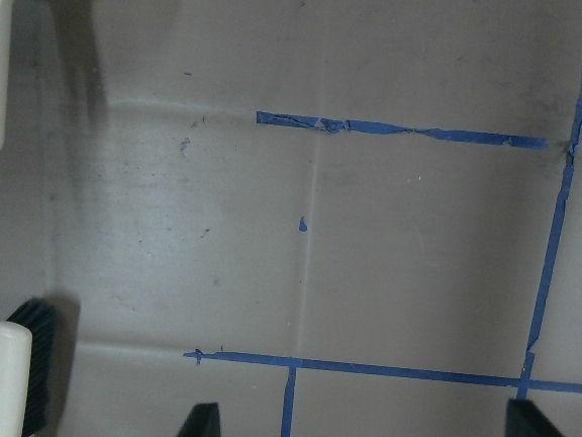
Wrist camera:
Please find the distance between the brush handle at 14,336 and the gripper's fingertips. Answer in centimeters.
39.4
